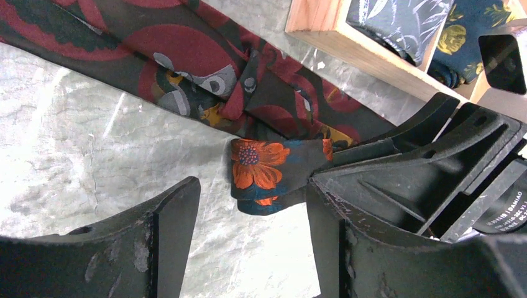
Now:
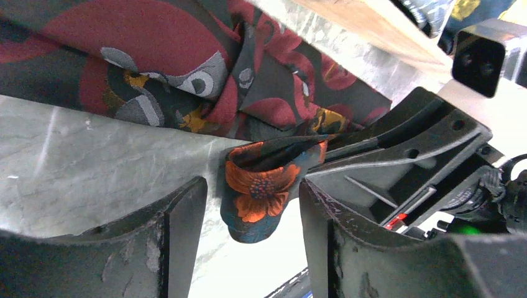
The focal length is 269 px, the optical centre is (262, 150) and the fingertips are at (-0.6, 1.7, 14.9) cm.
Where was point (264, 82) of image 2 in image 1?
[267, 92]
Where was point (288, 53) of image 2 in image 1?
[291, 75]
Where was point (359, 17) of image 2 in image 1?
[342, 46]
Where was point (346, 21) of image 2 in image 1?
[338, 52]
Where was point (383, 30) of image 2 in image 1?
[369, 58]
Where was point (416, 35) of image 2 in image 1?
[399, 62]
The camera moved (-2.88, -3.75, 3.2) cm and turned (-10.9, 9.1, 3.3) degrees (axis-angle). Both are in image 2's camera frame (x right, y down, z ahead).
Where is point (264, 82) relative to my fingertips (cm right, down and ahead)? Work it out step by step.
In image 1: (267, 92)
Lens distortion: small
Without the rotation = (267, 92) rotated by (10.9, -9.1, -3.3) degrees = (218, 35)
Shift in y = 35 - 82 = -47 px
Pixels from centre = 35 - 150 = -115 px
Depth = (focal length · move down - pixels from centre · move ahead) / shift = (269 · (-3.75) - (-115) · 3.2) / (-47) = (-1008.75 - (-368)) / (-47) = -640.75 / (-47) = 13.6 cm
Right of the camera = (x - centre x) · depth / focal length = (264 - 262) · 13.6 / 269 = 0.1 cm
Down from the camera = (y - centre y) · depth / focal length = (82 - 150) · 13.6 / 269 = -3.4 cm
From the fingertips = (right, down, depth) - fingertips = (0.1, -3.4, 13.6) - (-0.6, 1.7, 14.9) = (0.7, -5.1, -1.3) cm
Would closing now pinch that exact spot? no
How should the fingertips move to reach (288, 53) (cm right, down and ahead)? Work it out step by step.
In image 1: (291, 75)
Lens distortion: small
Without the rotation = (291, 75) rotated by (10.9, -9.1, -3.3) degrees = (242, 16)
Shift in x = 242 - 288 = -46 px
Pixels from centre = 242 - 262 = -20 px
Depth = (focal length · move right - pixels from centre · move ahead) / shift = (269 · (-2.88) - (-20) · 3.2) / (-46) = (-774.72 - (-64)) / (-46) = -710.72 / (-46) = 15.5 cm
Right of the camera = (x - centre x) · depth / focal length = (288 - 262) · 15.5 / 269 = 1.5 cm
Down from the camera = (y - centre y) · depth / focal length = (53 - 150) · 15.5 / 269 = -5.6 cm
From the fingertips = (right, down, depth) - fingertips = (1.5, -5.6, 15.5) - (-0.6, 1.7, 14.9) = (2.1, -7.3, 0.6) cm
Would closing now pinch that exact spot? no
